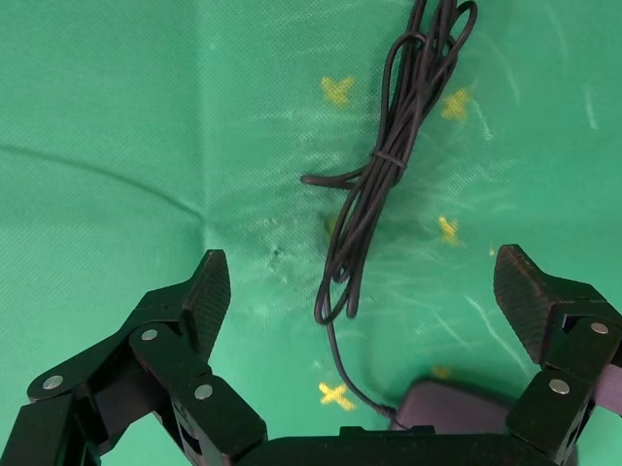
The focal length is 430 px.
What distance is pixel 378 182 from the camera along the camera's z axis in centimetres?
18.5

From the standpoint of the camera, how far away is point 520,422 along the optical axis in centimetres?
7.2

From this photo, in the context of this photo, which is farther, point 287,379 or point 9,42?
point 287,379

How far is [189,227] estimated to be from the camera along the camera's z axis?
190 mm

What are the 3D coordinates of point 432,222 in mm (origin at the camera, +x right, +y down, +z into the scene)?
(58, -5, 200)

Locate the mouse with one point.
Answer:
[463, 408]

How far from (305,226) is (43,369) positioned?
13.6 centimetres

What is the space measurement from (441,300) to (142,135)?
0.516 feet

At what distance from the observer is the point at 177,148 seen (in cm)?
18.3

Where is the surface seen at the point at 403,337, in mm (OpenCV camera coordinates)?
(47, 53, 211)

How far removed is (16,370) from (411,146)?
203mm

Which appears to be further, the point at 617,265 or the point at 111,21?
the point at 617,265

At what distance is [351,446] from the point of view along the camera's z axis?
0.07 m

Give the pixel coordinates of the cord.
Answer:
(386, 165)

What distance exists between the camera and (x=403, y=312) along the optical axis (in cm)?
20.8

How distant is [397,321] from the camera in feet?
0.69

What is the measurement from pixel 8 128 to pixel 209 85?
0.08 m

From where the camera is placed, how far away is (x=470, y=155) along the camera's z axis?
0.20m
